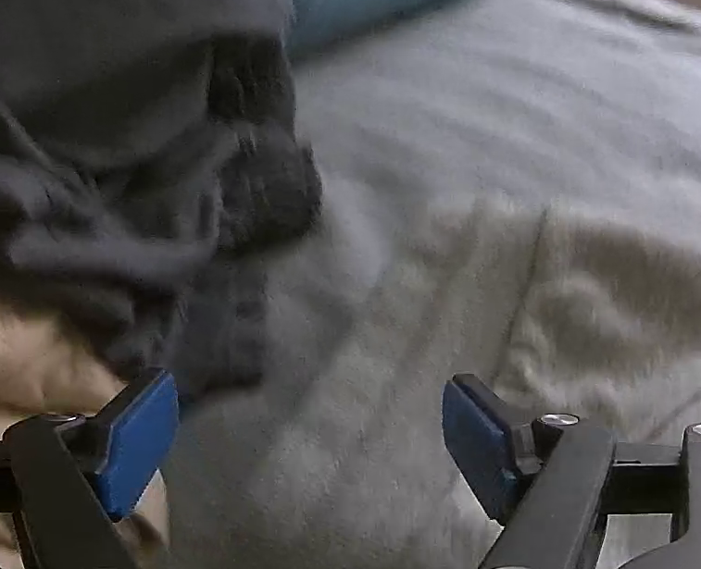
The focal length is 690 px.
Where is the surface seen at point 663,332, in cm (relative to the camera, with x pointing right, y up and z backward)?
(12.3, -2.1, -25.5)

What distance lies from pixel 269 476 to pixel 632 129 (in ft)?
1.178

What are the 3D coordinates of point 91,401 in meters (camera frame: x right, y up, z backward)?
(-0.084, -0.039, -0.214)

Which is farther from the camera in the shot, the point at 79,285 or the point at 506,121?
the point at 506,121

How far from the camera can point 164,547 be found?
191 mm

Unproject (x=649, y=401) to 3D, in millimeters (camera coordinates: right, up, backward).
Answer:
(100, -40, -216)

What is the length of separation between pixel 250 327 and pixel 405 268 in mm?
63

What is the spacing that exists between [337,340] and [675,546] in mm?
200

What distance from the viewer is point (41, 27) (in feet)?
0.875

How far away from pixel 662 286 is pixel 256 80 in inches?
8.72

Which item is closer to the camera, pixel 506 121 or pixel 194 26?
pixel 194 26

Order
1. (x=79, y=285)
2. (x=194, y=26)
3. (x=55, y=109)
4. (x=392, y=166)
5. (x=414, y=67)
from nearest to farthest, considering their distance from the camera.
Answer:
1. (x=79, y=285)
2. (x=55, y=109)
3. (x=194, y=26)
4. (x=392, y=166)
5. (x=414, y=67)

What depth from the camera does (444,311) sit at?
0.777 ft

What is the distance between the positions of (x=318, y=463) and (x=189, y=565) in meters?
0.050

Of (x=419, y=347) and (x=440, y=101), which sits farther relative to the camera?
(x=440, y=101)

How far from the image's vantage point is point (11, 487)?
0.283 ft

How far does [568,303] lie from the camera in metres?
0.250

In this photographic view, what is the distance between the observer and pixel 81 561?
0.067m

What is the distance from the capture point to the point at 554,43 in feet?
1.847

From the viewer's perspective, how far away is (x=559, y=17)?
633 mm

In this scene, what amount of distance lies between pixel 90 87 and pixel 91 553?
0.241 m

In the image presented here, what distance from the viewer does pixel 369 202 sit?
338 mm

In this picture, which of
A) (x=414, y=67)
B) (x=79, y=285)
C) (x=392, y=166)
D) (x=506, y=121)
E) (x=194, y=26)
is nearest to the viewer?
(x=79, y=285)
